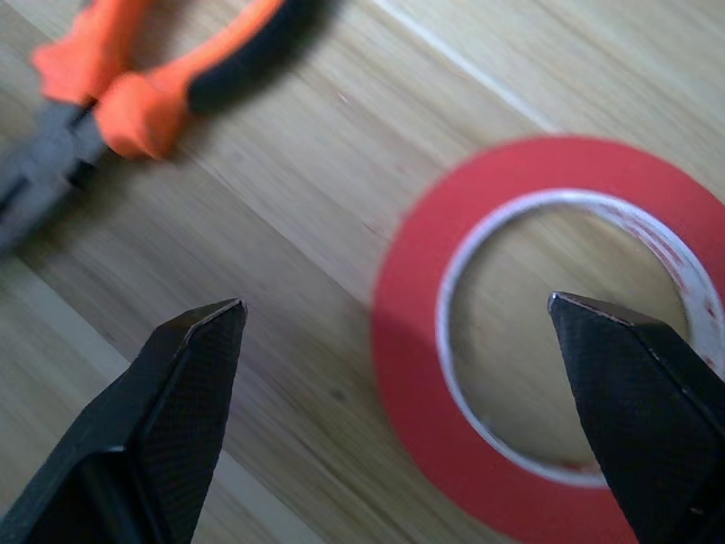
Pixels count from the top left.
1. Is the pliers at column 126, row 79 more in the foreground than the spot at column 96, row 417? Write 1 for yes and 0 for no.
0
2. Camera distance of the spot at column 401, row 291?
11.9 centimetres
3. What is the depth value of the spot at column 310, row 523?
11.5 centimetres
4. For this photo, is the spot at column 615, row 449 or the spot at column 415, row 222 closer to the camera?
The spot at column 615, row 449
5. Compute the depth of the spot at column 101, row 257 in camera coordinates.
12.4 centimetres
